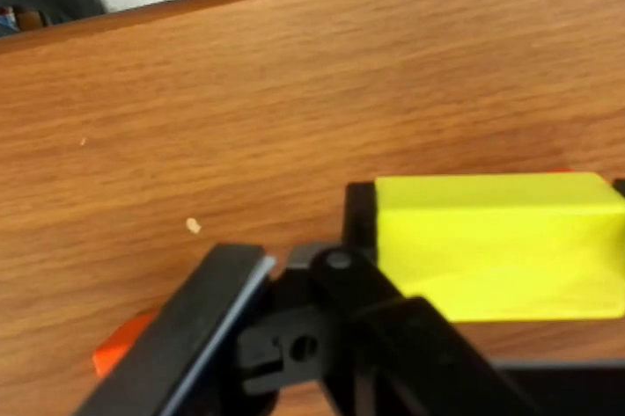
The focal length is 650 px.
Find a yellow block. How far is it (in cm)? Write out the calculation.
Position in the image: (503, 245)
Endpoints: (503, 175), (506, 320)
Apparent span = sqrt((506 - 503)^2 + (320 - 175)^2) = 145 px
Actual span: about 3.5 cm
Distance = focal length * actual span / apparent span = 650 * 3.5 / 145 = 15.7 cm
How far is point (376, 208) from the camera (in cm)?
14.4
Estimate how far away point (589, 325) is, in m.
0.22
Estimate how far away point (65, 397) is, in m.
0.23
